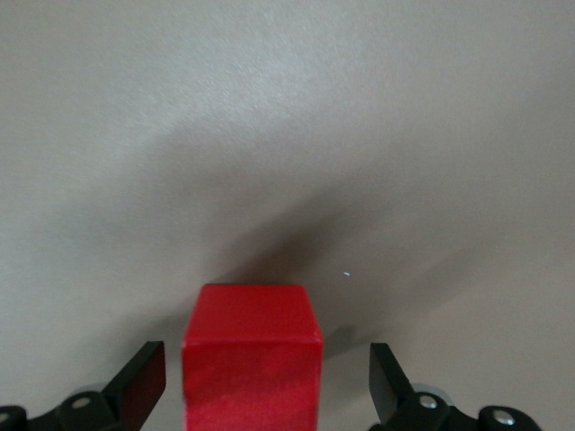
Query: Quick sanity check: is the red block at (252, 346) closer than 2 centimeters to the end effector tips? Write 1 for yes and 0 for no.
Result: 0
